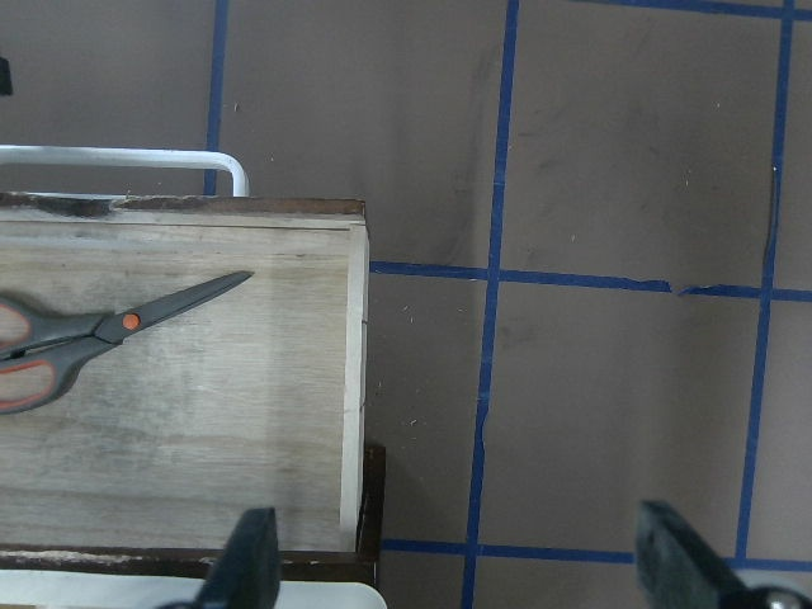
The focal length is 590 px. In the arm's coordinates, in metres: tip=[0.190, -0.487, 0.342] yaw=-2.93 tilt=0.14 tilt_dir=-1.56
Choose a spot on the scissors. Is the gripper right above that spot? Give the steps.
Scissors: at (64, 343)
Where the gripper would land: (415, 388)
Offset right in the image ≈ -0.225 m
Offset up in the image ≈ 0.047 m
Image right, in the arm's axes = (cos(yaw), sin(yaw)) = (cos(-2.93), sin(-2.93)) = (-0.978, -0.210)
Image up, in the arm's axes = (-sin(yaw), cos(yaw)) = (0.210, -0.978)
Move = offset right × image right + offset up × image up = -0.225 × (-0.978, -0.210) + 0.047 × (0.210, -0.978) = (0.230, 0.001) m
New position = tip + move = (0.190, -0.487) + (0.230, 0.001) = (0.420, -0.486) m
Length of the move = √(0.230² + 0.001²) = 0.230 m
Lined up (within 0.02 m)? 0.230 ≥ 0.02, so no
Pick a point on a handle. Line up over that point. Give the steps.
Handle: at (34, 379)
Where the gripper would land: (415, 388)
Offset right in the image ≈ -0.248 m
Offset up in the image ≈ 0.024 m
Image right, in the arm's axes = (cos(yaw), sin(yaw)) = (cos(-2.93), sin(-2.93)) = (-0.978, -0.210)
Image up, in the arm's axes = (-sin(yaw), cos(yaw)) = (0.210, -0.978)
Move = offset right × image right + offset up × image up = -0.248 × (-0.978, -0.210) + 0.024 × (0.210, -0.978) = (0.248, 0.029) m
New position = tip + move = (0.190, -0.487) + (0.248, 0.029) = (0.438, -0.458) m
Length of the move = √(0.248² + 0.029²) = 0.250 m
Already lined up (within 0.02 m)? 0.250 ≥ 0.02, so no
